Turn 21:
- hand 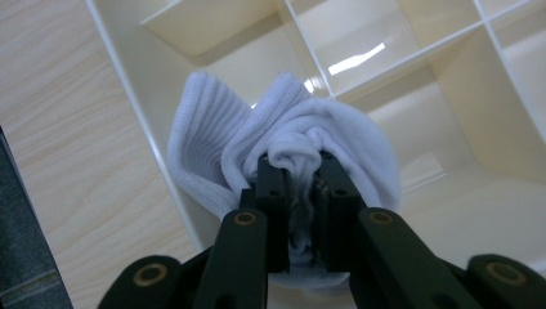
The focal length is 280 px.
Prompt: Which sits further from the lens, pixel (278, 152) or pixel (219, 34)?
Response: pixel (219, 34)

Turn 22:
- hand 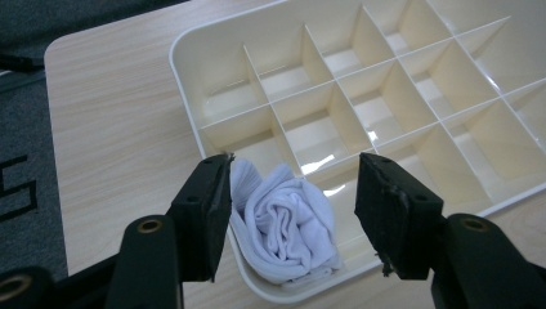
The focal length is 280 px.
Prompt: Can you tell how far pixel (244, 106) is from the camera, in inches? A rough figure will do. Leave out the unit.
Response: 11

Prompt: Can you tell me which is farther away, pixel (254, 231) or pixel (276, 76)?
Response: pixel (276, 76)

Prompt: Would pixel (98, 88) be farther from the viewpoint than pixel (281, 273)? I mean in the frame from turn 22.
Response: Yes

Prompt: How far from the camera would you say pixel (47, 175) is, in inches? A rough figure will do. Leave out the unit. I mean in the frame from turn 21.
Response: 7

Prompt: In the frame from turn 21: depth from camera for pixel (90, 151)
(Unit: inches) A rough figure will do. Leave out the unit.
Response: 7

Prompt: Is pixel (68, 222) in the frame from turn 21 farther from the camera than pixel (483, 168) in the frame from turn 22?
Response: No

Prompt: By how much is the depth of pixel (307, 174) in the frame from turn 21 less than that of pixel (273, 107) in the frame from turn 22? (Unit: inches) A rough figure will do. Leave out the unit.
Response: 5

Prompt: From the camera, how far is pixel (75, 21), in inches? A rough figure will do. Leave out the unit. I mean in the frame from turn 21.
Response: 7

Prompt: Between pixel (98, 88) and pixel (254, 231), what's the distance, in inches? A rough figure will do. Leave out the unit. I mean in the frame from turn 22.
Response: 9

